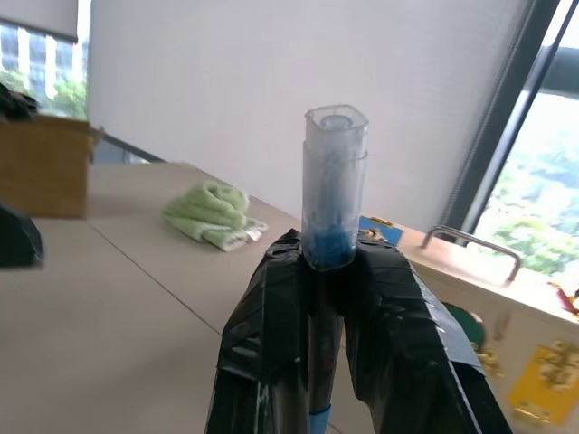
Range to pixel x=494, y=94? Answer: Approximately 26.2in
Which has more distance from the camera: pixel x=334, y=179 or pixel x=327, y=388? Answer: Pixel x=327, y=388
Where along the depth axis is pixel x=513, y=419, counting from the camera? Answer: Approximately 12.9in
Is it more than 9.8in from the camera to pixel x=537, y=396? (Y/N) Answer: Y
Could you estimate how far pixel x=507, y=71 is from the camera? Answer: Approximately 26.2in
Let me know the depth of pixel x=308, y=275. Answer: Approximately 3.1in
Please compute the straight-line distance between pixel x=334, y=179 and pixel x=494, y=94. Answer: Approximately 29.2in
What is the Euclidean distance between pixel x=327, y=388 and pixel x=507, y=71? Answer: Approximately 30.2in
